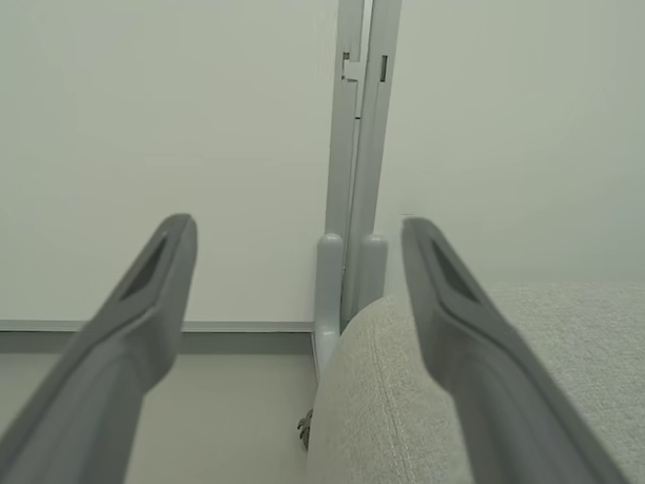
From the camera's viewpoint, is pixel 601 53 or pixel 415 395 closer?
pixel 415 395

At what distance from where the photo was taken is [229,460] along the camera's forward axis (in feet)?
2.29

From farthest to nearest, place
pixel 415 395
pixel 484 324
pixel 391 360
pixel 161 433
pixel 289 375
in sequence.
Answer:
pixel 289 375 → pixel 161 433 → pixel 391 360 → pixel 415 395 → pixel 484 324

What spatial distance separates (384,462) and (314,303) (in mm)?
505

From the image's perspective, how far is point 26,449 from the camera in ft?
0.20

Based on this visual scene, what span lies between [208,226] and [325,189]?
18.0 centimetres

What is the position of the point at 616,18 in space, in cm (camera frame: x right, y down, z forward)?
(38.5, -29.3, 67.8)

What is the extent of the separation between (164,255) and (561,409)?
0.07m

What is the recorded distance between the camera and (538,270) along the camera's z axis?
83.8cm

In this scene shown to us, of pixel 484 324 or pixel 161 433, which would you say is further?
pixel 161 433

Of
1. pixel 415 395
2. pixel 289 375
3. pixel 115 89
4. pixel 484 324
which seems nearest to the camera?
pixel 484 324

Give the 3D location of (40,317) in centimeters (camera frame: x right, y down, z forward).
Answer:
(-44.8, 12.2, 79.8)

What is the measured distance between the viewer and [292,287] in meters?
0.82

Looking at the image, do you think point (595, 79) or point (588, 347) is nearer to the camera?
point (588, 347)

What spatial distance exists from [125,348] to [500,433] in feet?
0.18

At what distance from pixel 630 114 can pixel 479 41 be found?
247 millimetres

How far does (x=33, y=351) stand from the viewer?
0.85 metres

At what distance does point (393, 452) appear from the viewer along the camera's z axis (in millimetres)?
323

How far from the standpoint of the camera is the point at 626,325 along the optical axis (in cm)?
39.1

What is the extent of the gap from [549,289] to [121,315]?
0.42m

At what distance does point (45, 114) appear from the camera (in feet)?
2.16

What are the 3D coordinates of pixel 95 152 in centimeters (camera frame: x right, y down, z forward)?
(-31.8, -12.3, 68.9)

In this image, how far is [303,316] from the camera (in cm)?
84.3
